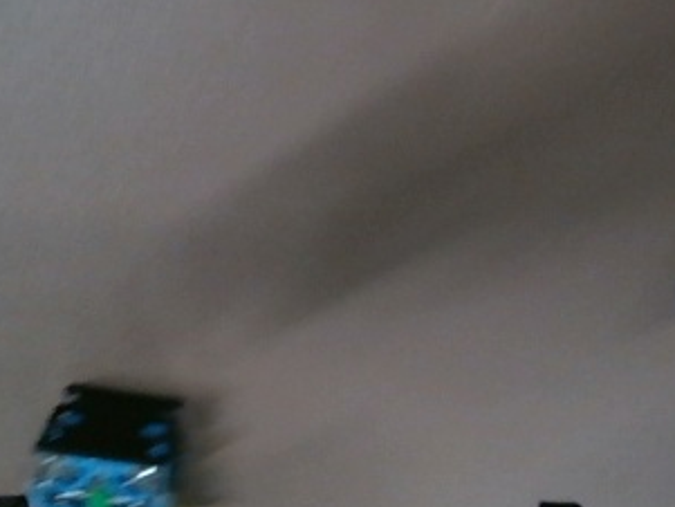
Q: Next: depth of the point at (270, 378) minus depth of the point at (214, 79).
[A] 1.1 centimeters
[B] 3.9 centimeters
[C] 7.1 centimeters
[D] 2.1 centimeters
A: B
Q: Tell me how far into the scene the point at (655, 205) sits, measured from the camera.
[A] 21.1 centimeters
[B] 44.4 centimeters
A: A
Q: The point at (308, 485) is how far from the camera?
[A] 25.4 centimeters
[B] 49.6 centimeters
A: A
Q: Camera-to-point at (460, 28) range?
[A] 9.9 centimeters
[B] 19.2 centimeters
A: B
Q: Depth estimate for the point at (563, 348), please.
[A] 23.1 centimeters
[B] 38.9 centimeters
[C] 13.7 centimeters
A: A
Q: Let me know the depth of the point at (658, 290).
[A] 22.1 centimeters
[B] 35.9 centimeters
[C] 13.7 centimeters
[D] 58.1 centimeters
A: A
